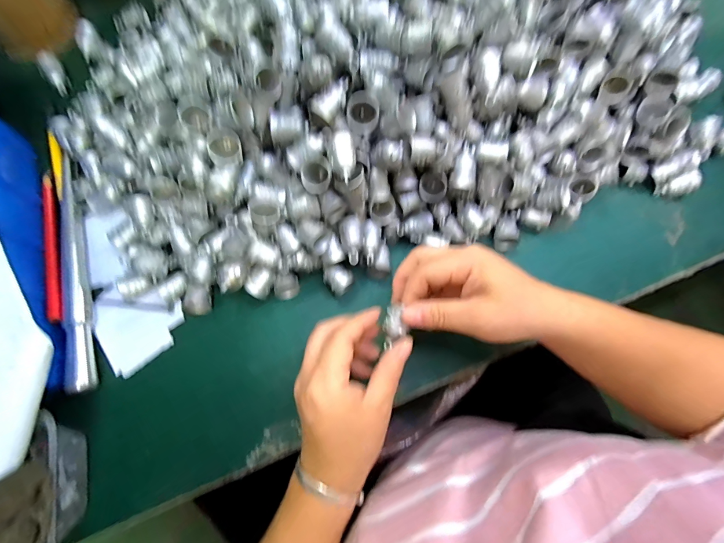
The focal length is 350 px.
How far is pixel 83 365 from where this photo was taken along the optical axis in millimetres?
309

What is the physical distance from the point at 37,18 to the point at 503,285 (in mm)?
559

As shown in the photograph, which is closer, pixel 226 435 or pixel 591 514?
pixel 591 514

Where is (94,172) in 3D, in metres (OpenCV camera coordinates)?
(-0.271, -0.100, 0.359)

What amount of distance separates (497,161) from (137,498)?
0.423m

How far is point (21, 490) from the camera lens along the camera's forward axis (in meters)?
0.231

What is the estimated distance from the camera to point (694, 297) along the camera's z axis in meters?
0.975

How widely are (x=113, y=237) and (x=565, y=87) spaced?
0.432 m

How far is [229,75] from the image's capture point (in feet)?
0.994

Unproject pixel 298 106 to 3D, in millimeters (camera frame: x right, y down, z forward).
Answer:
(-55, -143, 307)

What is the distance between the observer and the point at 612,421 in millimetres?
381

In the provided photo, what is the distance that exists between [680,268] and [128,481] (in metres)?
0.555

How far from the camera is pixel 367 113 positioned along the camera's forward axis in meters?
0.293

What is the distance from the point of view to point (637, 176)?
37.5cm

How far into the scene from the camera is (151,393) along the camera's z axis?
0.326 m

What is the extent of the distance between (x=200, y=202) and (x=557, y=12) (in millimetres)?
373

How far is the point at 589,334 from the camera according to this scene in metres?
0.246

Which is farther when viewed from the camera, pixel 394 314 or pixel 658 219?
pixel 658 219

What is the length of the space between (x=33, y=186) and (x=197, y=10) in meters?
0.272

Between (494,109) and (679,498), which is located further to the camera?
(494,109)

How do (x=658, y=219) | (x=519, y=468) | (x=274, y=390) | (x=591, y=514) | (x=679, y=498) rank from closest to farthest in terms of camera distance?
(x=679, y=498) < (x=591, y=514) < (x=519, y=468) < (x=274, y=390) < (x=658, y=219)

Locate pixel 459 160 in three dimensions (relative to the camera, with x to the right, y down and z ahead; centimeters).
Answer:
(8.7, -9.9, 31.7)

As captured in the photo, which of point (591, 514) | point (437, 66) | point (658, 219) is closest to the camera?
point (591, 514)
